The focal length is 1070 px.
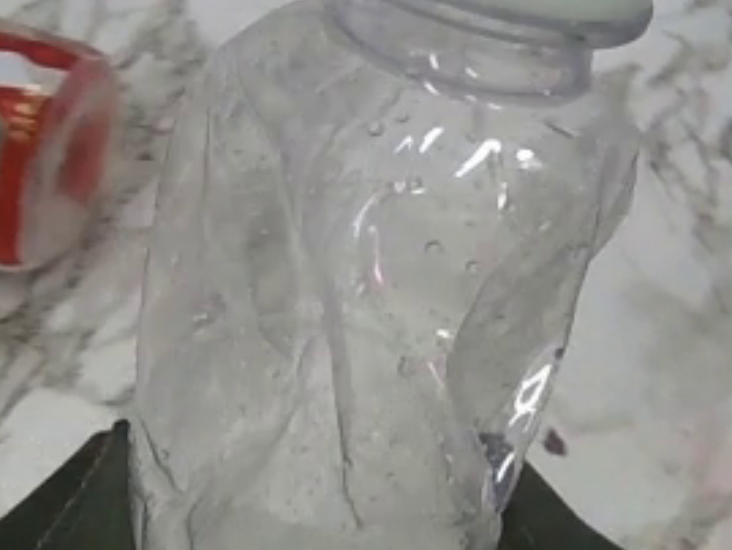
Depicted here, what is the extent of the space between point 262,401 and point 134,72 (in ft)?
1.00

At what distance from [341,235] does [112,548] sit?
4.7 centimetres

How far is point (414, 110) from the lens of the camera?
0.325 ft

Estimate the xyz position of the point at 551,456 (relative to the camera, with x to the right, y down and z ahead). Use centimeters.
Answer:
(6.1, 6.0, 35.4)

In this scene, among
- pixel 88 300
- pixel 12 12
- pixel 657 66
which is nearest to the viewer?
pixel 88 300

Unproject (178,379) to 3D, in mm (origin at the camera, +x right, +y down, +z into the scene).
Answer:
(-21, 12, 118)

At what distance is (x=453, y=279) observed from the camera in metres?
0.10

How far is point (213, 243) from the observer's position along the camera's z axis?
0.11 m

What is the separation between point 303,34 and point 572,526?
5.6 cm

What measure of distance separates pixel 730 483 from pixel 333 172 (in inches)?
11.82

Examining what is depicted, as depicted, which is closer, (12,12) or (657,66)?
(12,12)

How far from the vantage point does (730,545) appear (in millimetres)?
351

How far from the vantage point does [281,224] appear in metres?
0.10

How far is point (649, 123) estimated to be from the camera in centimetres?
42.6

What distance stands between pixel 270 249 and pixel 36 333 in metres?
0.25

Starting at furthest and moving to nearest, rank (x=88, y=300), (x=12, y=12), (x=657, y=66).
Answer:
(x=657, y=66) > (x=12, y=12) > (x=88, y=300)

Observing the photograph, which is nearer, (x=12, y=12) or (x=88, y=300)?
(x=88, y=300)

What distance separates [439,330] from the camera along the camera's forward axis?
0.10m

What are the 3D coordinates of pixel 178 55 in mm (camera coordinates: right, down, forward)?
(-70, -81, 399)

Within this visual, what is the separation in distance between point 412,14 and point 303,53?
0.01 metres

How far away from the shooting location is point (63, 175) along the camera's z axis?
317 mm

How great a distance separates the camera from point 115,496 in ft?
0.40
